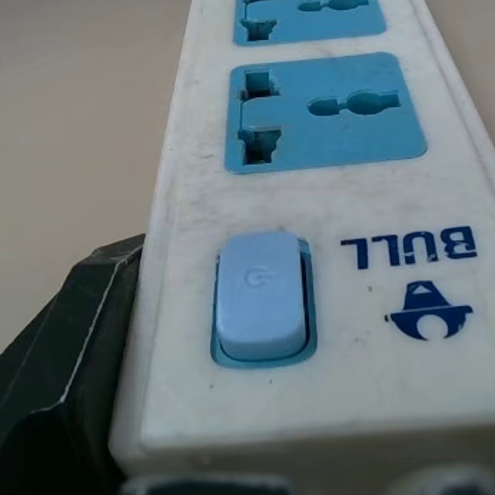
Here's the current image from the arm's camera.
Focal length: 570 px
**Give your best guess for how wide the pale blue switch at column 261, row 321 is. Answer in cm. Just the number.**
1.0

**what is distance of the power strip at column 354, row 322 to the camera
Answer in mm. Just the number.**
67

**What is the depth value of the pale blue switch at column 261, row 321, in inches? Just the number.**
2.6

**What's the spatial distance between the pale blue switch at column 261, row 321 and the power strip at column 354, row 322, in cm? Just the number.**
1.1

